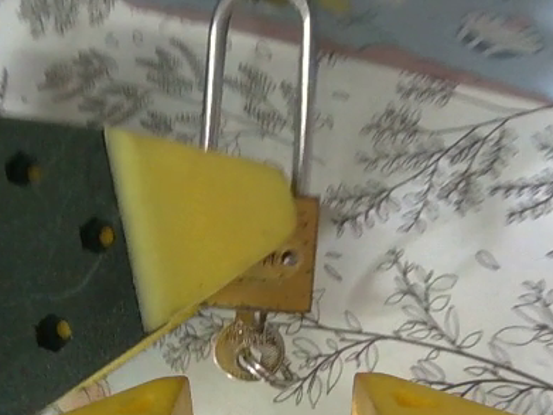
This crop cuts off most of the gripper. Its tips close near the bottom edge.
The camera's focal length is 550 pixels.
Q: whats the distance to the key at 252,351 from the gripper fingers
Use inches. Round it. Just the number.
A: 2
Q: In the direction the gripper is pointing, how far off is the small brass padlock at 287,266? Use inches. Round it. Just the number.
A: 1
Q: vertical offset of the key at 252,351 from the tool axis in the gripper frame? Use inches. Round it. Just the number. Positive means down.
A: 1
